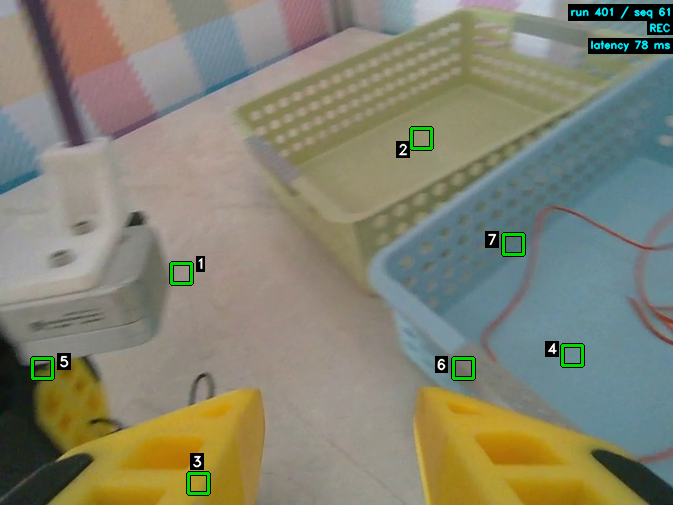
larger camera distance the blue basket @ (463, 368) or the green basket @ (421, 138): the green basket
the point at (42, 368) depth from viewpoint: 0.16 m
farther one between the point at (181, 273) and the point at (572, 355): the point at (181, 273)
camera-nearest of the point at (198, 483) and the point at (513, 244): the point at (198, 483)
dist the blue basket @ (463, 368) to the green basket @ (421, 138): 0.31 m
